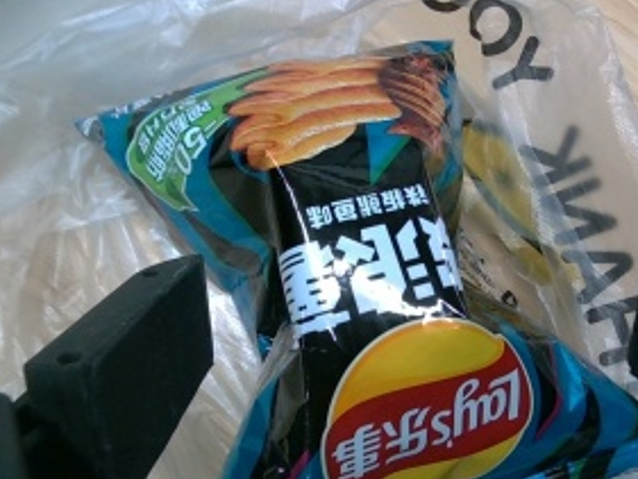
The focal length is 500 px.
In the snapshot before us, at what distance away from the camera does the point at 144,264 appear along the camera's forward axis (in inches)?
8.98

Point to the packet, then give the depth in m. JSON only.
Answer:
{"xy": [373, 314], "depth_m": 0.126}

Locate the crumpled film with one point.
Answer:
(32,200)

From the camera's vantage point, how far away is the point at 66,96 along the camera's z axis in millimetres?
206

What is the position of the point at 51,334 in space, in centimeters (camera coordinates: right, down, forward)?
(-11.1, 4.0, 22.0)

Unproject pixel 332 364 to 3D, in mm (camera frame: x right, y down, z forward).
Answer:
(4, 31, 124)

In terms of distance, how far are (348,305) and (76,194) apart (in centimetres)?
15.1

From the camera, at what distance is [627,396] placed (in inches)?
6.12

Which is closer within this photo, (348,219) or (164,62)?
(348,219)

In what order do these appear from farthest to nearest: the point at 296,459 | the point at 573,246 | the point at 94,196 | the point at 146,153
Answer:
the point at 94,196 → the point at 573,246 → the point at 146,153 → the point at 296,459

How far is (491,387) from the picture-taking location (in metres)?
0.13

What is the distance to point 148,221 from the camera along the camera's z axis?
0.756 feet

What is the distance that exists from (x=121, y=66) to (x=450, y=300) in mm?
158

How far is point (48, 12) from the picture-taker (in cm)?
20.0

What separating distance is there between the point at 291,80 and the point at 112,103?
0.274ft

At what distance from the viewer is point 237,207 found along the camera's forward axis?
0.17 meters

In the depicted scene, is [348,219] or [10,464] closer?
[10,464]

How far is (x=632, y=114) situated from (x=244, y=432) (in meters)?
0.18

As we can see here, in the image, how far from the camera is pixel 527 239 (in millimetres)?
218
